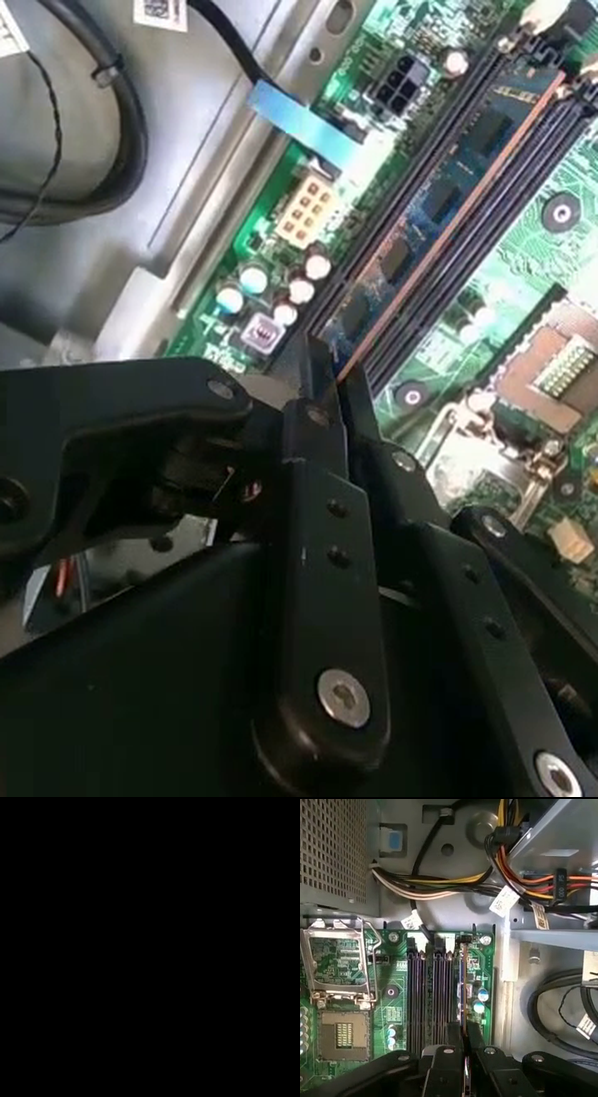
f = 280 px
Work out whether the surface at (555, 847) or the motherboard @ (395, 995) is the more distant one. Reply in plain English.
The motherboard @ (395, 995) is farther.
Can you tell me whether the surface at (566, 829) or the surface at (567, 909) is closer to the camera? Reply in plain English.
The surface at (566, 829), by the look of it.
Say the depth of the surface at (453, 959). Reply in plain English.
That's 21.6 cm.
